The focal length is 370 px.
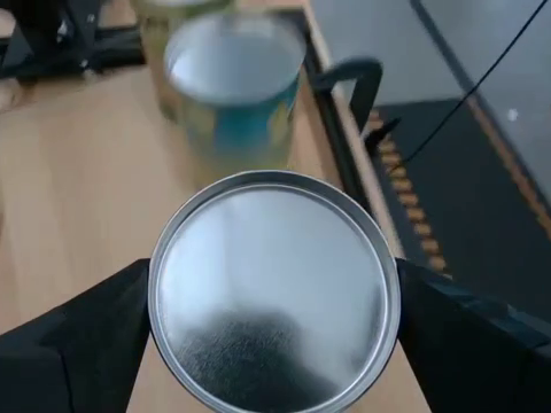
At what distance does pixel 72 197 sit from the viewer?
0.796 ft

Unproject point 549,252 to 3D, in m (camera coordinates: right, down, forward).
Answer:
(0.952, 0.163, 1.396)

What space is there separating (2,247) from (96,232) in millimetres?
232

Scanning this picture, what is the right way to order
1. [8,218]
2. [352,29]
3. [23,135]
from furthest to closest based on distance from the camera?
1. [352,29]
2. [23,135]
3. [8,218]

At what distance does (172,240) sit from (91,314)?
0.036 m

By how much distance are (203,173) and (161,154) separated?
63 millimetres

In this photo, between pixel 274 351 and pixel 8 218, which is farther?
pixel 8 218

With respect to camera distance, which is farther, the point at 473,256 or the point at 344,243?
the point at 473,256

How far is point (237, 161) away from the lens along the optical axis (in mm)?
196

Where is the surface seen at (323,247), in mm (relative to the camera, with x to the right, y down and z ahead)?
(13, 11, 106)

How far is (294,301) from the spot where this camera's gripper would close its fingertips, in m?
0.013

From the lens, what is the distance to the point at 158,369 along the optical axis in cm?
19.4

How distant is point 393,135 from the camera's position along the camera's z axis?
1.617 m

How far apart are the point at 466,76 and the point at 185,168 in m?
1.970

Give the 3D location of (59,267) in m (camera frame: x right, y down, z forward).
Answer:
(-0.135, 0.038, 0.217)

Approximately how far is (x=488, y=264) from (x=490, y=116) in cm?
75.4

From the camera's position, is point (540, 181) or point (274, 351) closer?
point (274, 351)

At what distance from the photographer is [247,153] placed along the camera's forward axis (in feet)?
0.630

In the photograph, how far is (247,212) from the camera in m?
0.106

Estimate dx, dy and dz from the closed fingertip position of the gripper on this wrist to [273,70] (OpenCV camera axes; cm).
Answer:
(0.0, -8.4, 6.8)

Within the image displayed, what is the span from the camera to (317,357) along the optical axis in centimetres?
9.5

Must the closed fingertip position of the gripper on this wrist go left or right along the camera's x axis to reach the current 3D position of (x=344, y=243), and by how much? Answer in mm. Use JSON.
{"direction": "right", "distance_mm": 20}

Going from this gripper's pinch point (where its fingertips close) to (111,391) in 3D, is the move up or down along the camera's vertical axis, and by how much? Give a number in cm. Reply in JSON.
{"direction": "down", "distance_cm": 2.0}

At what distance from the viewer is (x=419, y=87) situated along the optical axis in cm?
180.8

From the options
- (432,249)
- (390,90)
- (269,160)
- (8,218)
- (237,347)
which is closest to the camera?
(237,347)

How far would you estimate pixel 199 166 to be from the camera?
22.2 centimetres

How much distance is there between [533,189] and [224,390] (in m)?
1.767
